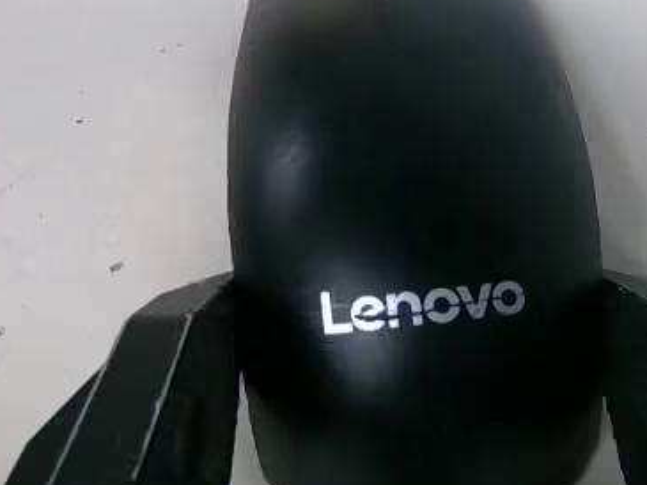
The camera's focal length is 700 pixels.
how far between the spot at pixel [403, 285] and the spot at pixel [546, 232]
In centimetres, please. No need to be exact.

It's about 2 cm.

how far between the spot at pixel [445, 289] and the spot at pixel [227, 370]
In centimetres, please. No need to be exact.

It's about 3 cm.

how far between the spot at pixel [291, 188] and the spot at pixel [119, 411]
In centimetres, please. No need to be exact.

It's about 4 cm.

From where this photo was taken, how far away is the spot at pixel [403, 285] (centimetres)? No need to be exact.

The spot at pixel [403, 285] sits about 9 cm away.

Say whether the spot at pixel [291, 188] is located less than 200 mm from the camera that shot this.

Yes

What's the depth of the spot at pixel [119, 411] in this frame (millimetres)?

It's 64 mm away.

